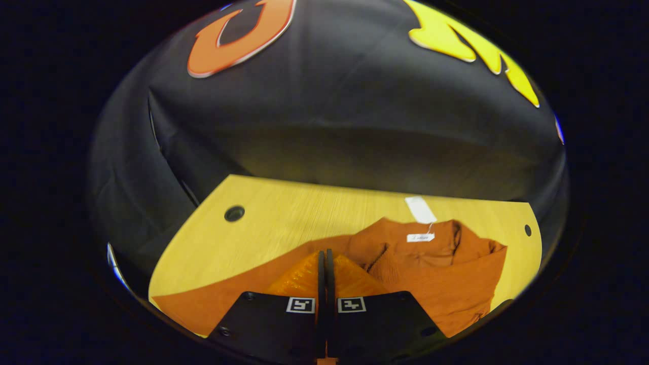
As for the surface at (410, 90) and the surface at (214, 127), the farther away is the surface at (214, 127).
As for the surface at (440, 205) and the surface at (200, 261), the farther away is the surface at (440, 205).
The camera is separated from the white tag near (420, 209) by 31 centimeters.
